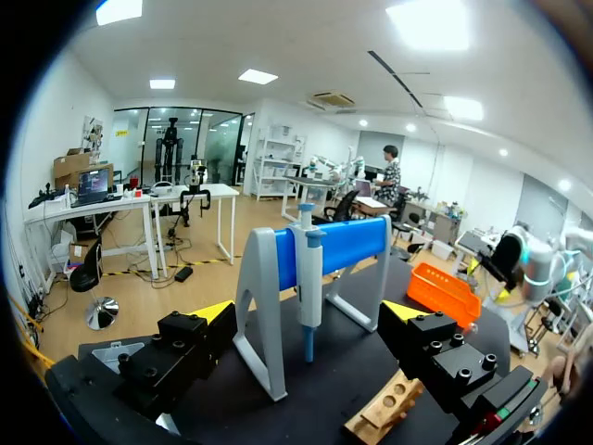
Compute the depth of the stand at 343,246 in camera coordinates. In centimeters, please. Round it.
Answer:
28 cm
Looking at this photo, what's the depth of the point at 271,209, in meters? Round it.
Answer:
3.99 m
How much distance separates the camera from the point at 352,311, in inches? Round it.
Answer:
19 in
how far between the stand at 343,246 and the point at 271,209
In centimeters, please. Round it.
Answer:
381 cm
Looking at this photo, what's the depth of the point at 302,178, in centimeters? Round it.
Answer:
350 cm
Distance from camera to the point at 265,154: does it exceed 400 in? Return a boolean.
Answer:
false
